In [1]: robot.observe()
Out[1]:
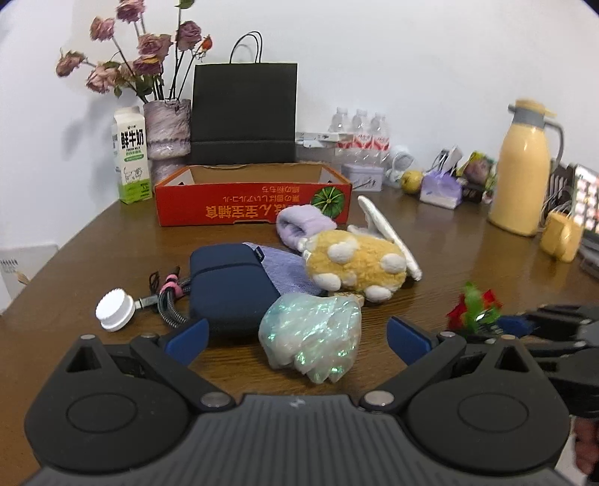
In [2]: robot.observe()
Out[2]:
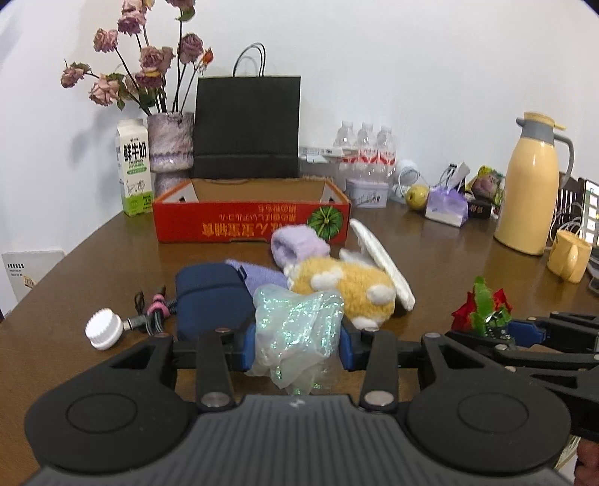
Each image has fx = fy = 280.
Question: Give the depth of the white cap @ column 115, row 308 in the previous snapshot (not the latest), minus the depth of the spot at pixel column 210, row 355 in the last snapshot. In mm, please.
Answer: 122 mm

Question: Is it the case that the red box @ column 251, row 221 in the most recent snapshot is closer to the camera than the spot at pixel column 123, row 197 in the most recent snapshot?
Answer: Yes

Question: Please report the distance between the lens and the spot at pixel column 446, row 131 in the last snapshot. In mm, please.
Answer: 780 mm

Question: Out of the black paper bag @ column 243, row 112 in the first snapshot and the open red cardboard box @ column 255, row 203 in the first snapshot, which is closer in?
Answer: The open red cardboard box

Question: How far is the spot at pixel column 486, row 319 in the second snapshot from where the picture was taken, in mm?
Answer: 140 mm

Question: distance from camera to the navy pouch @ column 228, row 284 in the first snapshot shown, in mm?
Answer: 219 mm

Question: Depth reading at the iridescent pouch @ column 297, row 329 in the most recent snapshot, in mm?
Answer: 125 mm

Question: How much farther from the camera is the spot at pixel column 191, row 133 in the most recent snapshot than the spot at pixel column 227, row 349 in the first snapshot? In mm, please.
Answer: 401 mm

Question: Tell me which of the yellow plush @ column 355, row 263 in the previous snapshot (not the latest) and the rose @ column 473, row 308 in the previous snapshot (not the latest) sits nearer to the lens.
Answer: The rose

